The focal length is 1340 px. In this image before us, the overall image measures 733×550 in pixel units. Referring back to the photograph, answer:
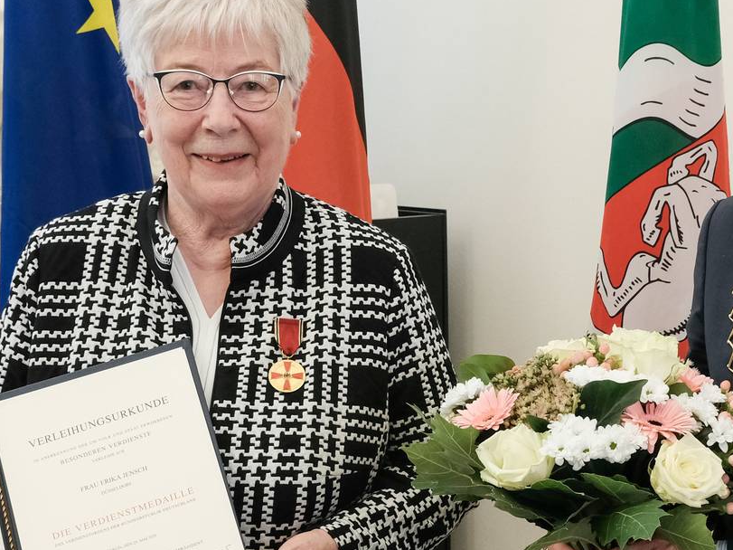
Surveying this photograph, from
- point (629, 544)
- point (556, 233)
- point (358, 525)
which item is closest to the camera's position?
point (629, 544)

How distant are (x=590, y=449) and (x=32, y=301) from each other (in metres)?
0.78

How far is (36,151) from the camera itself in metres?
2.57

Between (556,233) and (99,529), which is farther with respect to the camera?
(556,233)

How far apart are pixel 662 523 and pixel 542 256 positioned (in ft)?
8.37

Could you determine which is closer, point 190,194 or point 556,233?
point 190,194

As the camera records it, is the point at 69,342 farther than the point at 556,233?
No

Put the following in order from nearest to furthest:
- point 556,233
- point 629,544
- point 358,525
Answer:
point 629,544 < point 358,525 < point 556,233

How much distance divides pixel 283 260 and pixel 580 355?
44 centimetres

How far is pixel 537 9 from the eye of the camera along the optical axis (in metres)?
3.77

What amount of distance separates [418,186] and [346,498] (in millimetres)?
2610

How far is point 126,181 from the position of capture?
2.66 m

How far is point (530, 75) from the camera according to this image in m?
3.80

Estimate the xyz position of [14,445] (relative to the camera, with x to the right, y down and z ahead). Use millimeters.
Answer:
(-399, 197, 1580)

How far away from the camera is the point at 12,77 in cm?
259

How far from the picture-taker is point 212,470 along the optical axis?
153cm

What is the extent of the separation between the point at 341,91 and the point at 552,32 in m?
0.95

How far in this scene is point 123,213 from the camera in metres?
1.75

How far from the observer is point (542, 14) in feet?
12.3

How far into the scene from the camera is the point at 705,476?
1.22 m

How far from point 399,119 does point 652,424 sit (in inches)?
121

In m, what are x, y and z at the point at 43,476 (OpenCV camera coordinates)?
(-0.36, 0.23, 1.57)

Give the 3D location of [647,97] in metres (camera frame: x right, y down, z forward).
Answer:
(0.56, -0.36, 2.67)
